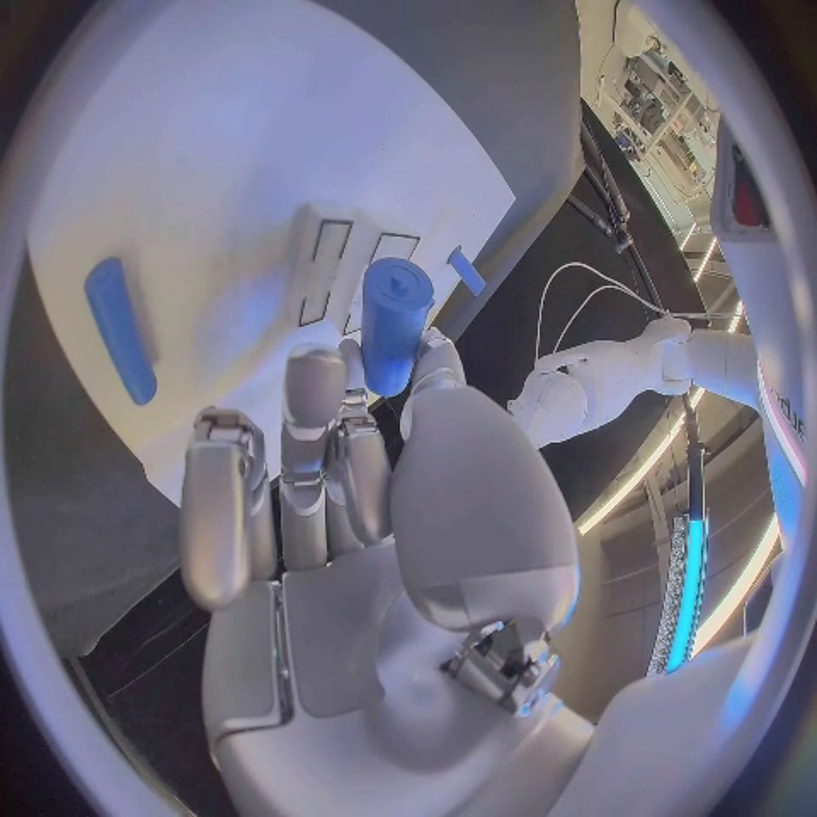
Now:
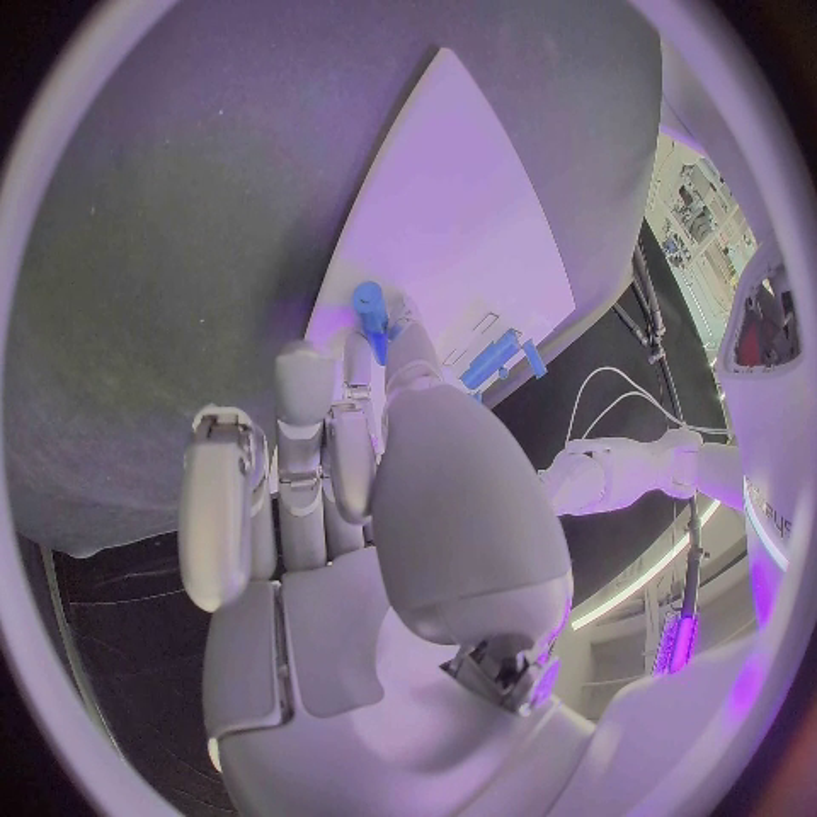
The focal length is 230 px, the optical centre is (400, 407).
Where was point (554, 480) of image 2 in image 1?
[527, 409]
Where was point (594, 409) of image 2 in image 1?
[563, 313]
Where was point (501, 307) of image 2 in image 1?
[365, 210]
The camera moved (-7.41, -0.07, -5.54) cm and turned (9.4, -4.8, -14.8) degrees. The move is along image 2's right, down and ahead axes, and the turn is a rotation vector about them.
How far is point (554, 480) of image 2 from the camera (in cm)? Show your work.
Same point in image 1: (527, 409)
Lens distortion: too large to triangulate
Depth by eye: about 33.4 cm
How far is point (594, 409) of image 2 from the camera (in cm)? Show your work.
Same point in image 1: (563, 313)
Lens distortion: too large to triangulate
Depth by eye: about 59.2 cm
